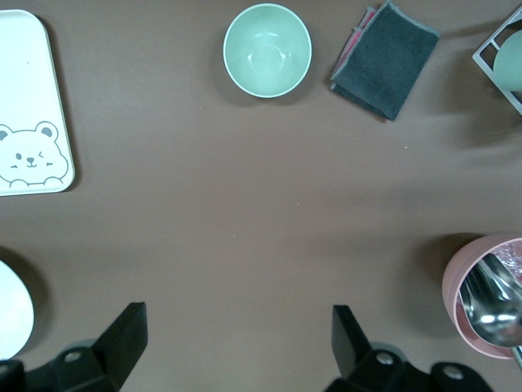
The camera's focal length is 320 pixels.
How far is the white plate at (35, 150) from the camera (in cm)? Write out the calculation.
True size: about 26.2 cm
Edges: (37, 18), (37, 192)
Size in the image = 192 - 18 = 174 px
Depth = focal length * true size / size in the image = 320 * 26.2 / 174 = 48.2 cm
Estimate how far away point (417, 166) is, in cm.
51.5
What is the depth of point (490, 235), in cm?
54.2
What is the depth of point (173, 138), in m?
0.502
